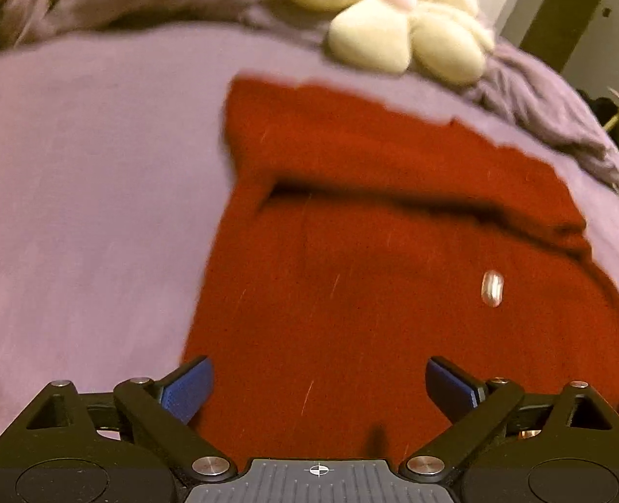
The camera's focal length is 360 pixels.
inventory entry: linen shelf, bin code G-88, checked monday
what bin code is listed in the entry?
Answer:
the bin code is G-88.
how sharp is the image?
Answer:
a bit blurry and grainy
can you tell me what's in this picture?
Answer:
a red garment is laid out and partly folded on a purple sheet, with a pale plush-looking thing behind it and a gripper's two fingers in front.
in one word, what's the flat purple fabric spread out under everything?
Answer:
sheet
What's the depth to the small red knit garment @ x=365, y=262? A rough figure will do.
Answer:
Depth: 243 mm.
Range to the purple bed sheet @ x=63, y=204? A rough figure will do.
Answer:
The depth is 236 mm.
